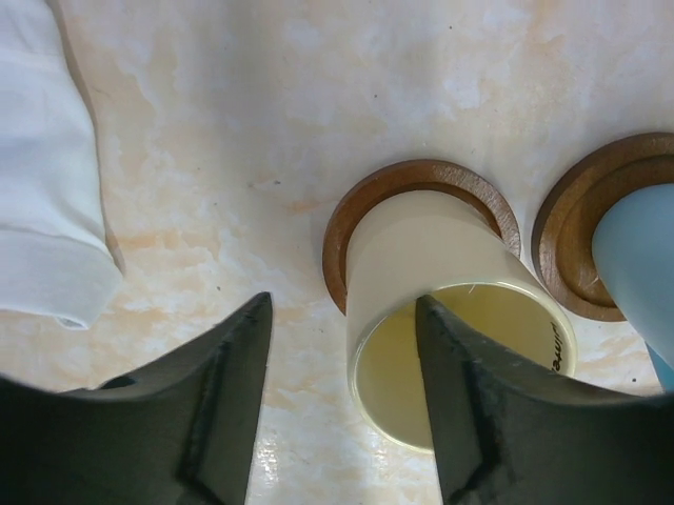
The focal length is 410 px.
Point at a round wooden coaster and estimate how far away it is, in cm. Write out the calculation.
Location: (637, 162)
Edge pixels: (566, 306), (627, 138)
Apparent span = sqrt((627 - 566)**2 + (306 - 138)**2) = 179 px
Physical span ~ 9.7 cm
Depth = focal length * physical span / apparent span = 410 * 9.7 / 179 = 22.2 cm
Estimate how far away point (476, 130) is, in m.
0.209
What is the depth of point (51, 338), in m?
0.268
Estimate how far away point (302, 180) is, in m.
0.221
